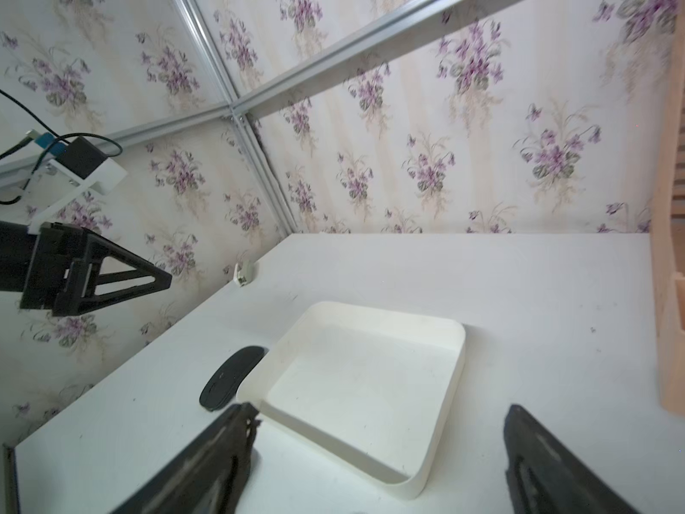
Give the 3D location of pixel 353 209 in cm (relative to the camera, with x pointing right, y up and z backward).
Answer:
(3.5, 12.8, -82.6)

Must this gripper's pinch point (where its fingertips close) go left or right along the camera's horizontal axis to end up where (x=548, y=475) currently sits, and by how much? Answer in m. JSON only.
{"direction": "right", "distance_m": 0.041}

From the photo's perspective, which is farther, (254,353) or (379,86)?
(379,86)

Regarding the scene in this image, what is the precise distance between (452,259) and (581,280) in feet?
0.65

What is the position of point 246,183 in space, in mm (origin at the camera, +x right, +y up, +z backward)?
(-293, 213, -928)

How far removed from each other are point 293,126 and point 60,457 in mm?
762

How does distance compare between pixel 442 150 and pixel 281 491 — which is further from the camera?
pixel 442 150

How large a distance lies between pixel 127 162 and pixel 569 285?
2.956 ft

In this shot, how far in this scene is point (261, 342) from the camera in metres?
0.54

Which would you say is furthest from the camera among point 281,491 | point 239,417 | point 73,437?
point 73,437

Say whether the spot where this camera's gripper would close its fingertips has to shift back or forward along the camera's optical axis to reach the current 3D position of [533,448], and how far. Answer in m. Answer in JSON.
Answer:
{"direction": "back", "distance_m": 0.022}

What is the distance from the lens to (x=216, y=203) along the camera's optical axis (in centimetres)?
86.1

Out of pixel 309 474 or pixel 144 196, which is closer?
pixel 309 474

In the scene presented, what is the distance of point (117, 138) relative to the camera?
0.66 meters

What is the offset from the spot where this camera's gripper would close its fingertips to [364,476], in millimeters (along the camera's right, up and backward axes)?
(13, -152, -190)

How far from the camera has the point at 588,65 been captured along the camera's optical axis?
389 millimetres

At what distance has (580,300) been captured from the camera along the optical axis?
1.131 ft

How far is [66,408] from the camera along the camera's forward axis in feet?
2.00

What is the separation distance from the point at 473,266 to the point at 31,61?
90.8cm

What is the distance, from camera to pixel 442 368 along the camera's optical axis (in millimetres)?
346

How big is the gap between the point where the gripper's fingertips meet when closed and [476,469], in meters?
0.23

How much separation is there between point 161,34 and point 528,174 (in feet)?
3.00

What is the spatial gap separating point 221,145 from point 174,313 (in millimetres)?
451

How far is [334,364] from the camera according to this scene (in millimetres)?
422

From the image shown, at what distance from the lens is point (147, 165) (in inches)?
28.91

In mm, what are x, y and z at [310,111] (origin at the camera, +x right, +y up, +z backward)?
(-77, 345, -738)

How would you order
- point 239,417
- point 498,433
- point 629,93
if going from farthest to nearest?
1. point 629,93
2. point 498,433
3. point 239,417
